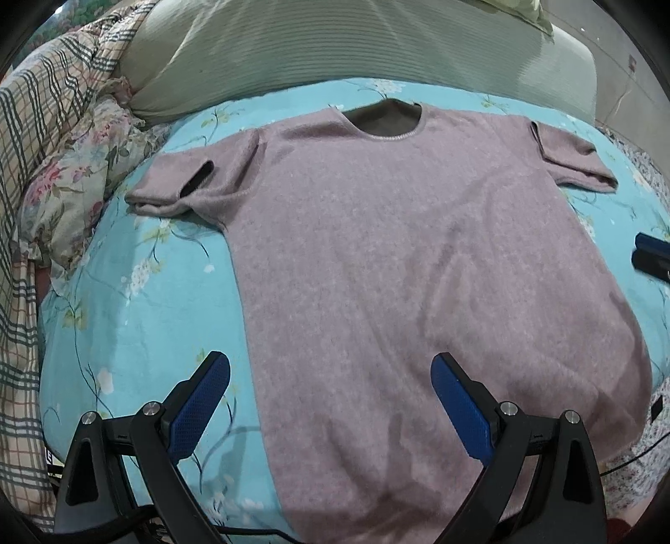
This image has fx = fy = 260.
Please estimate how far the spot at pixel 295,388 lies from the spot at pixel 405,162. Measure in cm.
26.0 centimeters

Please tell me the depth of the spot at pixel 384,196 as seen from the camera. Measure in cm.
24.3 centimeters

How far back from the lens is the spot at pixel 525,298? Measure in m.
0.179 meters

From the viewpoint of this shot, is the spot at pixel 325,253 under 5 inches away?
Nope

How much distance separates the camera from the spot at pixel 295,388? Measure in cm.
17.4 centimeters

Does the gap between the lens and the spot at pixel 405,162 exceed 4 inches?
Yep

